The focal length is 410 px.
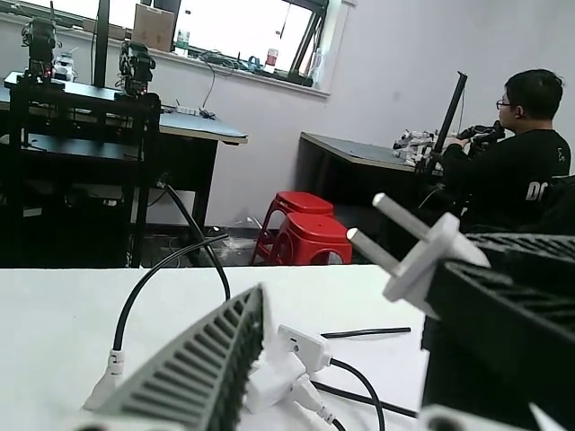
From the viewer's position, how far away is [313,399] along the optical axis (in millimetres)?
298

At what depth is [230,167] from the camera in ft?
5.21

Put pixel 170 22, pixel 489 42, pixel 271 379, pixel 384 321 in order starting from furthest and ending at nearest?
1. pixel 489 42
2. pixel 170 22
3. pixel 384 321
4. pixel 271 379

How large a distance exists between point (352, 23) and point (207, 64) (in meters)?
0.57

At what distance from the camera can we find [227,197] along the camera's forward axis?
163.4cm

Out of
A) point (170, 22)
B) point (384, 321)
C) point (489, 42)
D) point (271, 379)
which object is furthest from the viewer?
point (489, 42)

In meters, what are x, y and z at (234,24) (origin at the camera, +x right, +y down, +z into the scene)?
(-0.156, -0.646, 1.416)

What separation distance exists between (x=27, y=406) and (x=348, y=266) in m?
0.36

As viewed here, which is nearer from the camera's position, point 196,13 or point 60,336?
point 60,336

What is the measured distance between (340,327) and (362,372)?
5.6 cm

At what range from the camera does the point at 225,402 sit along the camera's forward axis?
0.08 meters

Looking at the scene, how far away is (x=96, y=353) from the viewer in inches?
11.89

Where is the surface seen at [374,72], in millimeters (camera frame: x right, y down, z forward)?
(383, -560, 1648)

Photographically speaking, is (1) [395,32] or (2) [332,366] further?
(1) [395,32]

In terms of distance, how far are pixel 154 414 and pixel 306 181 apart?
1.67m

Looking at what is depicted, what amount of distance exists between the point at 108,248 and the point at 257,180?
0.69 meters

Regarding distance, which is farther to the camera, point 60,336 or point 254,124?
point 254,124

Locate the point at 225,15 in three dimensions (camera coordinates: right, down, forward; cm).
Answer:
(-18.4, -66.7, 139.5)

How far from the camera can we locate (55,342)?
30.1 cm

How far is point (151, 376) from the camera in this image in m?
0.08

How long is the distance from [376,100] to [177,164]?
96.0 centimetres

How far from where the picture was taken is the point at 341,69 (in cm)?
159.3

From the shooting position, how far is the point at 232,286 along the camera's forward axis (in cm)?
41.8
